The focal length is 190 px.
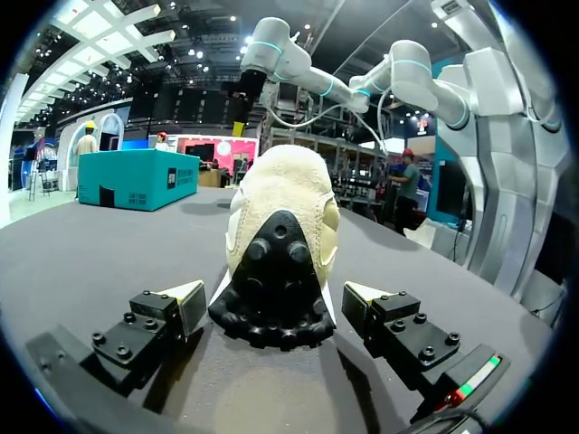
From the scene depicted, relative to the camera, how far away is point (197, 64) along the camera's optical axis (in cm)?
396.3

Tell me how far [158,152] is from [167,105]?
5929mm

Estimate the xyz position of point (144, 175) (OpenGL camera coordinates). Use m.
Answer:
(-0.307, 0.090, -0.335)

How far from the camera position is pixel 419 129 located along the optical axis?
381.1 cm

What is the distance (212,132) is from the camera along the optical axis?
483.9 centimetres

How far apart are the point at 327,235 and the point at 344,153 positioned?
272.4 cm

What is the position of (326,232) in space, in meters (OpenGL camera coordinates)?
(0.024, -0.009, -0.104)

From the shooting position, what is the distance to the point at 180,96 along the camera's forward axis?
4.25 meters

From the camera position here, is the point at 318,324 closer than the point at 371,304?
No

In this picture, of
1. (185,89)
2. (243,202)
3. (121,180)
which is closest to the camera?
(243,202)

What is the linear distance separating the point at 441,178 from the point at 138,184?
155.3 cm

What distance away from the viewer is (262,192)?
0.320 ft

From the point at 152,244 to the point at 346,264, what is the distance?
0.861ft

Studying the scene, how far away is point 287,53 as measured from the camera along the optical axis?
0.40 m

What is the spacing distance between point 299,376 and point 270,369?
0.058 ft

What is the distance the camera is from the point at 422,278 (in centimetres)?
20.1

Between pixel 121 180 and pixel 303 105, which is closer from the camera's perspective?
pixel 121 180

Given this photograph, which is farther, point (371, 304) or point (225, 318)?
point (225, 318)

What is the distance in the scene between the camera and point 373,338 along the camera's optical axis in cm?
6.8

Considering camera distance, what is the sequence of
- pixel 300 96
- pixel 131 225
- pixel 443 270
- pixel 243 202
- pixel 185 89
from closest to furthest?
1. pixel 243 202
2. pixel 443 270
3. pixel 131 225
4. pixel 300 96
5. pixel 185 89

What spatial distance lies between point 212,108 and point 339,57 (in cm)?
372.1

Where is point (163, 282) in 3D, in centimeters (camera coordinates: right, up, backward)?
(-11.1, -6.1, -14.4)

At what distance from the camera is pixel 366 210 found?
277.0 centimetres
